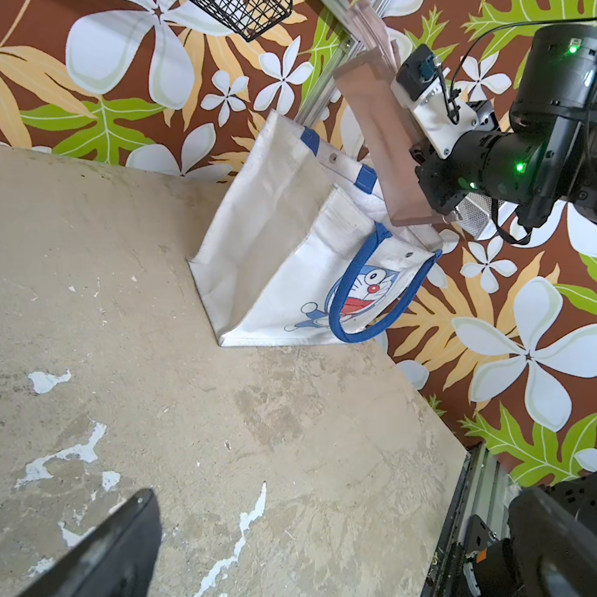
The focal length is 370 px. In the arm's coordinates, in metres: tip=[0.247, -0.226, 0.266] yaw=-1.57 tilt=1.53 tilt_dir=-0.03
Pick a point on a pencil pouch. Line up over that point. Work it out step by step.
Pencil pouch: at (375, 142)
Going straight down, the gripper lands: below the image
Gap right in the image ≈ 0.020 m
Gap up in the image ≈ 0.424 m
Image right, in the arm's axes = (cos(yaw), sin(yaw)) = (cos(-1.57), sin(-1.57)) = (0.001, -1.000)
Image up, in the arm's axes = (-sin(yaw), cos(yaw)) = (1.000, 0.001)
Move = gap right × image right + gap up × image up = 0.020 × (0.001, -1.000) + 0.424 × (1.000, 0.001) = (0.424, -0.020) m
Target = tip + move = (0.247, -0.226) + (0.424, -0.020) = (0.671, -0.246) m
Length of the move = √(0.424² + (-0.020)²) = 0.424 m
Lined up already (within 0.02 m)? 0.424 ≥ 0.02, so no
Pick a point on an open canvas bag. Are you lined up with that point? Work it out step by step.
Open canvas bag: at (270, 250)
Going straight down, the gripper lands: below the image
Gap right in the image ≈ -0.019 m
Gap up in the image ≈ 0.359 m
Image right, in the arm's axes = (cos(yaw), sin(yaw)) = (cos(-1.57), sin(-1.57)) = (0.001, -1.000)
Image up, in the arm's axes = (-sin(yaw), cos(yaw)) = (1.000, 0.001)
Move = gap right × image right + gap up × image up = -0.019 × (0.001, -1.000) + 0.359 × (1.000, 0.001) = (0.359, 0.019) m
Target = tip + move = (0.247, -0.226) + (0.359, 0.019) = (0.606, -0.207) m
Length of the move = √(0.359² + 0.019²) = 0.360 m
Lined up (within 0.02 m)? 0.360 ≥ 0.02, so no
